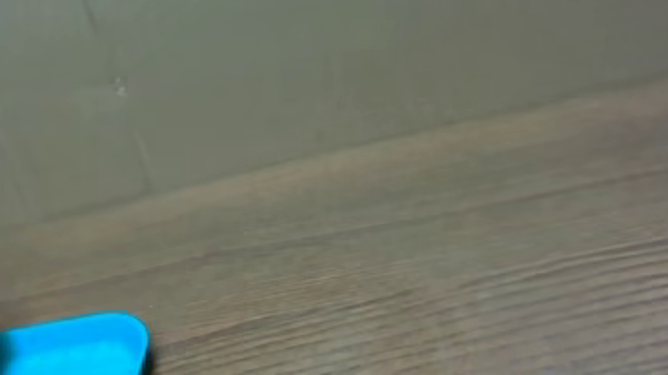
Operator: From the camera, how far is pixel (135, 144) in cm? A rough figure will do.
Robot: That's 61 cm.
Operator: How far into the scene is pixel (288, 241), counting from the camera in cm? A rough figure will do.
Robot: Pixel (288, 241) sits about 49 cm away.
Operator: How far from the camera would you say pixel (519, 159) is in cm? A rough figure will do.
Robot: That's 52 cm.
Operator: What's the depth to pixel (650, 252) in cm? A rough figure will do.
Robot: Estimated at 39 cm.
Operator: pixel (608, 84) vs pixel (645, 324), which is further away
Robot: Pixel (608, 84) is the more distant one.
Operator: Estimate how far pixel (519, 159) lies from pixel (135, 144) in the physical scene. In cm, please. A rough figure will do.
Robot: Around 38 cm, point to point.
